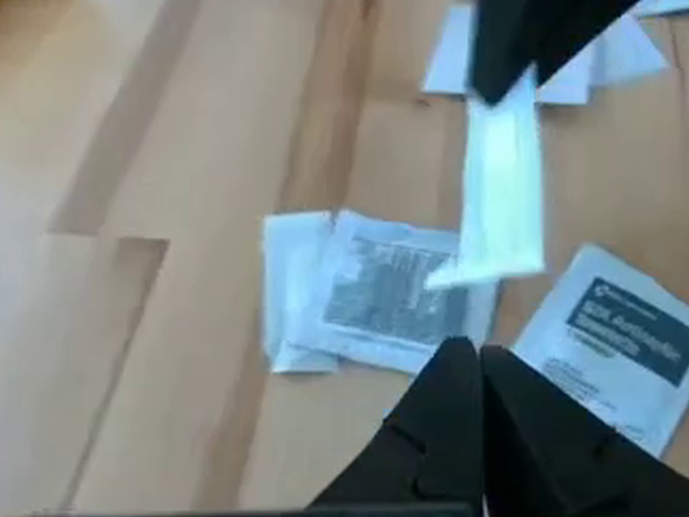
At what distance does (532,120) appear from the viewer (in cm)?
16.0

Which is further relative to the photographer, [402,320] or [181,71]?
[181,71]

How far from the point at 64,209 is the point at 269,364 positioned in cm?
9.8

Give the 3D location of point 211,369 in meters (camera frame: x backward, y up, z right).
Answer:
(-0.206, -0.032, -0.038)

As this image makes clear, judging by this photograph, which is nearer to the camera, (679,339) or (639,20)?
(679,339)

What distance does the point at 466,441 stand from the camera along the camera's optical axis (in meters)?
0.072

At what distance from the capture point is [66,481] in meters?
0.191

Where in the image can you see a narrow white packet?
[502, 184]

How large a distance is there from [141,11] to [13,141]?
0.084 meters

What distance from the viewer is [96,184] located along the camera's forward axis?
254mm

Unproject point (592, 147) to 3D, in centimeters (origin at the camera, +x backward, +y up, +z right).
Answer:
(-24.3, 4.0, 9.1)

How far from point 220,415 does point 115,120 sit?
133 mm

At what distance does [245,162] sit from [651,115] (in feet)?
0.502

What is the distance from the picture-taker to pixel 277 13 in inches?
12.00

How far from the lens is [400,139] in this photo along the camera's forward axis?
25.4cm

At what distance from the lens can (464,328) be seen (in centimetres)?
20.4

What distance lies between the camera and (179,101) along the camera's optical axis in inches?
10.88

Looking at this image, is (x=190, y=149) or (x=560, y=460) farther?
(x=190, y=149)
